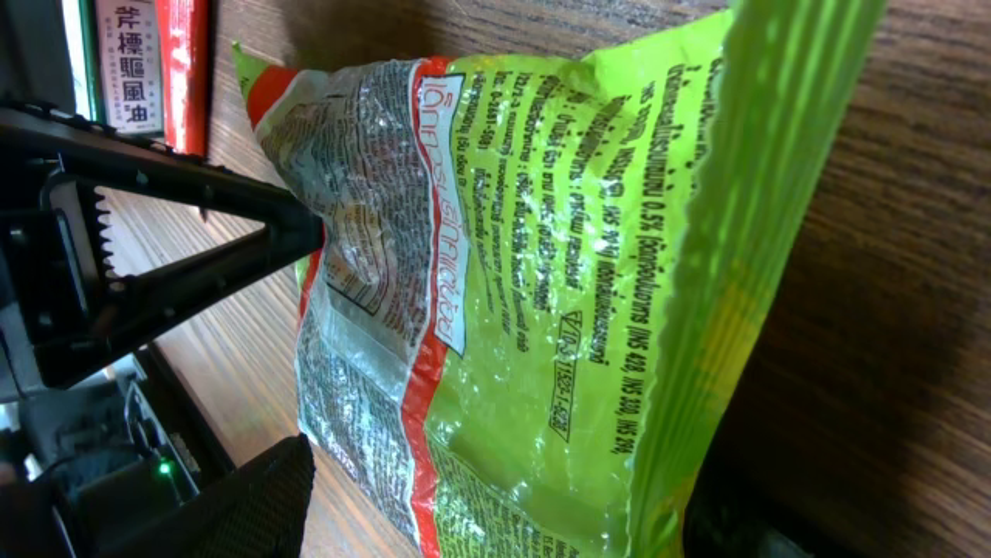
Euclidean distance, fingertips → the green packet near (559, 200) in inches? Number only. 2.1
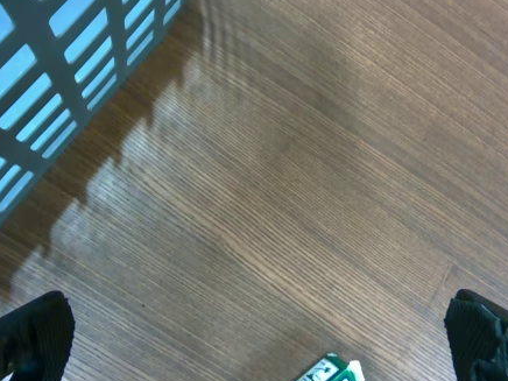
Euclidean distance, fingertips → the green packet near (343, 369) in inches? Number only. 7.1
